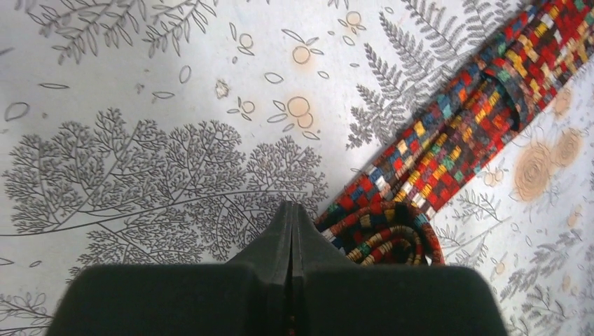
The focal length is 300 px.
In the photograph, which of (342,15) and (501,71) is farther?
(501,71)

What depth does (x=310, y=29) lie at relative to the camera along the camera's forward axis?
14.1 centimetres

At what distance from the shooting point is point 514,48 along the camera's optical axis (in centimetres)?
18.3

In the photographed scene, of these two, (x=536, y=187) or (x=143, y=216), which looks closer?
(x=143, y=216)

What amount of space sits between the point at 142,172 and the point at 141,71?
0.041 m

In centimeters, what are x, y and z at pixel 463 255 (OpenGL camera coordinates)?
(11.6, -5.9, -21.1)

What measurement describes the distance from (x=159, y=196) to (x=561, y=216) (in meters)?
0.306

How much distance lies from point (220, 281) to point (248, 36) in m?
0.122

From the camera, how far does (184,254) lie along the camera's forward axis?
138mm

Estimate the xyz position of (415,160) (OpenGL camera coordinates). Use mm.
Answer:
(68, 6, -175)

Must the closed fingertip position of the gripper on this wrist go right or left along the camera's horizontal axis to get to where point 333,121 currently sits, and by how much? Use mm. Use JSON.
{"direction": "right", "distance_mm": 20}

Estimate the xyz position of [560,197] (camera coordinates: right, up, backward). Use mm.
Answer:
(214, -22, -243)

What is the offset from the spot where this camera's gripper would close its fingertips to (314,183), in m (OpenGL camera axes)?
(0.011, 0.012, -0.007)

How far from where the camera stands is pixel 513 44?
185 mm

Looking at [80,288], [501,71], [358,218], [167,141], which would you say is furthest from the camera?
[501,71]

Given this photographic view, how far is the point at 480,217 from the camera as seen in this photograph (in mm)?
211

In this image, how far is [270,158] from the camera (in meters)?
0.145

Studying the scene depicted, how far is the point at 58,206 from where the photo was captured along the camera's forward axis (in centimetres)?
11.6

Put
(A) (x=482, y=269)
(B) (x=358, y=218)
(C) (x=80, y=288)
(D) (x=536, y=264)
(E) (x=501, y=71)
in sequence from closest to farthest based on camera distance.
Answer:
(C) (x=80, y=288) → (B) (x=358, y=218) → (E) (x=501, y=71) → (A) (x=482, y=269) → (D) (x=536, y=264)

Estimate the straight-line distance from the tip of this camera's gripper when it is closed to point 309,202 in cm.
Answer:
1.1

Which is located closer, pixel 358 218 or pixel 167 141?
pixel 167 141

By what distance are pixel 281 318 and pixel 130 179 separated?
0.320 ft

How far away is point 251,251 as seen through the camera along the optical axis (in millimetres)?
87

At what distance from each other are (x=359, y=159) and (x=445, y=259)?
103 mm

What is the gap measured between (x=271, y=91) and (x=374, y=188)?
0.076m

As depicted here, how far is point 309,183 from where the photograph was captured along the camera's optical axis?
155mm

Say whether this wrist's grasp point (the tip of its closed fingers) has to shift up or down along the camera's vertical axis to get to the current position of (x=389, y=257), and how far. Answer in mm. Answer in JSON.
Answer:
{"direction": "down", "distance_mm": 23}
